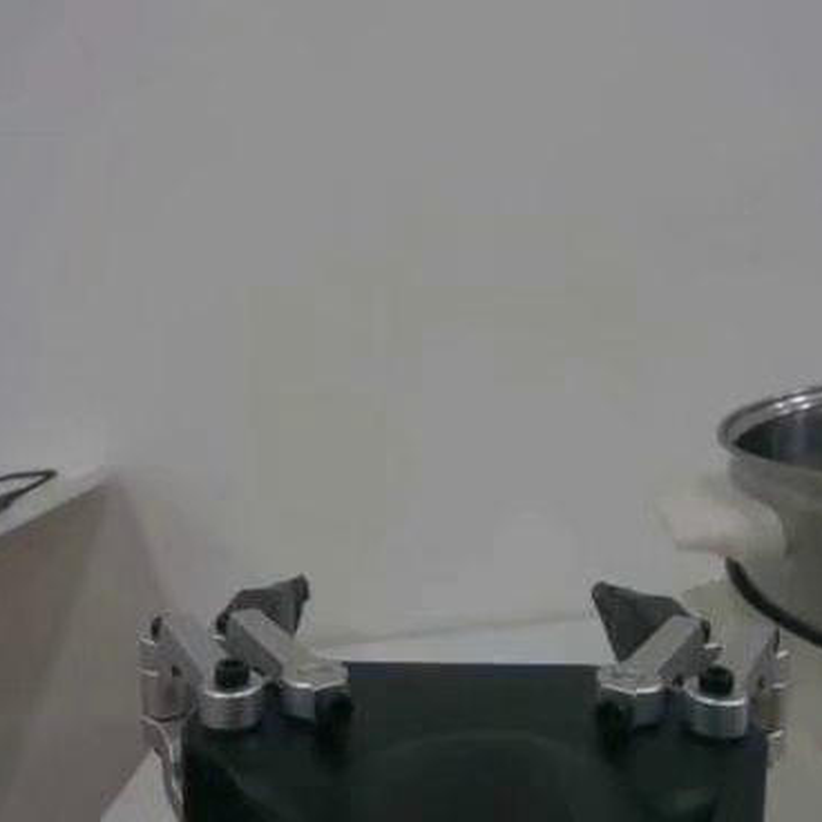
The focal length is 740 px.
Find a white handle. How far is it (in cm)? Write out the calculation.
Pixel: (718, 521)
Edges: (666, 531), (771, 510)
Size in the image = √((771 − 666)² + (531 − 510)²) = 107 px
True size ≈ 4.4 cm
Depth = focal length × true size ÷ size in the image = 740 × 4.4 ÷ 107 = 30.4 cm
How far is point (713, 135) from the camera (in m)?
0.62
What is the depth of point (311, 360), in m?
0.68
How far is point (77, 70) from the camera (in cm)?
66.7
